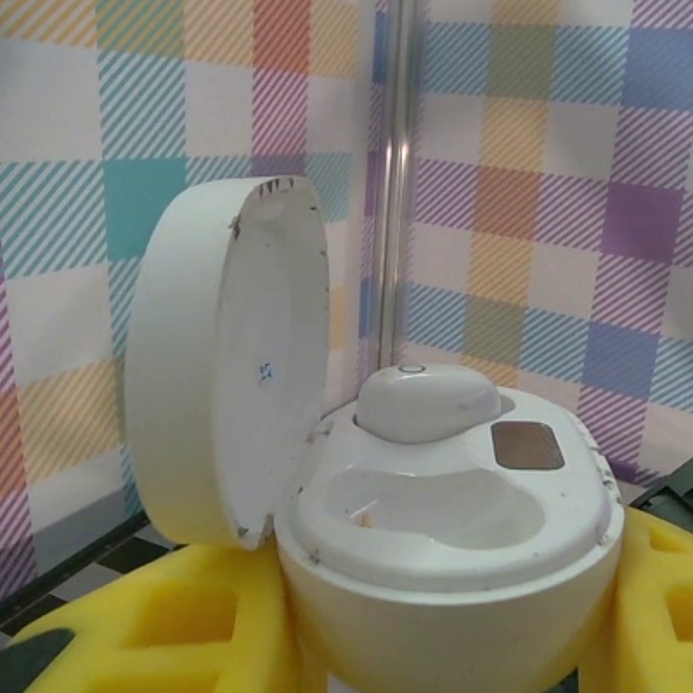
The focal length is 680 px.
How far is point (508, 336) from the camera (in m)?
0.93
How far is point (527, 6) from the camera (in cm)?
82.8
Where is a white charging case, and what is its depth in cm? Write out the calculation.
Pixel: (451, 556)
Endpoints: (141, 275), (577, 657)
Apparent size = sqrt((577 - 141)^2 + (657 - 275)^2) = 580 px
Actual size ≈ 5.7 cm
Distance from the camera = focal length * actual size / apparent size = 680 * 5.7 / 580 = 6.7 cm
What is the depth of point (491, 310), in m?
0.93
